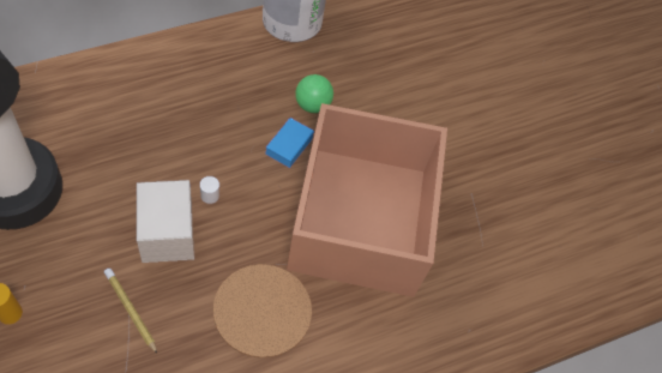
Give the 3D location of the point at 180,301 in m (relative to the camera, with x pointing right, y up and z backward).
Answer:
(-0.146, -0.111, -0.660)

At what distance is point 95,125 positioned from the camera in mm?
757

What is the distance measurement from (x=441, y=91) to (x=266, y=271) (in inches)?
12.44

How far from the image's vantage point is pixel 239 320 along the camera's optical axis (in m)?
0.653

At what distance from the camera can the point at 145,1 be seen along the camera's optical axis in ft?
3.767

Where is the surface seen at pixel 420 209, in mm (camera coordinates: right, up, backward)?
(92, -24, -739)

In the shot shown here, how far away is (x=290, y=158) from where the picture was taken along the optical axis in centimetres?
74.6

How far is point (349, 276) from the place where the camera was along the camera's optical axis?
26.80 inches

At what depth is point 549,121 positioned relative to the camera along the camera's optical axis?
837mm

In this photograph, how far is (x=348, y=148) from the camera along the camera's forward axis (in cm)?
75.9

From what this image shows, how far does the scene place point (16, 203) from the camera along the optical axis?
0.655 meters

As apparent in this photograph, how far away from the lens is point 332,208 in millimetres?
735

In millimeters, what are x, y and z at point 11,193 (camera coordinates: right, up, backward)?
(-312, -6, -656)
